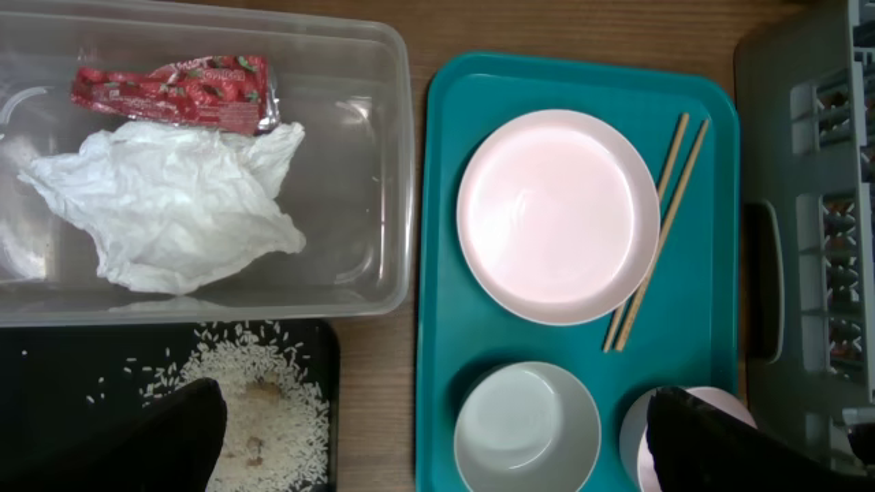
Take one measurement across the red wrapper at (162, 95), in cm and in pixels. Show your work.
Real span ~ 13.1 cm
Edge pixels: (71, 95), (270, 95)
Apparent span = 270 - 71 = 199 px
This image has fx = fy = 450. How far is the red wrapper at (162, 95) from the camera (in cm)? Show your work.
Depth = focal length * real span / apparent span = 450 * 13.1 / 199 = 29.6 cm
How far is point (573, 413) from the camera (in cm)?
38.0
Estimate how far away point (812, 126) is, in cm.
37.7
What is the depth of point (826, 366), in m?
0.373
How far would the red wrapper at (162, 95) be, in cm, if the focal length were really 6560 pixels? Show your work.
Depth = focal length * real span / apparent span = 6560 * 13.1 / 199 = 431.8 cm
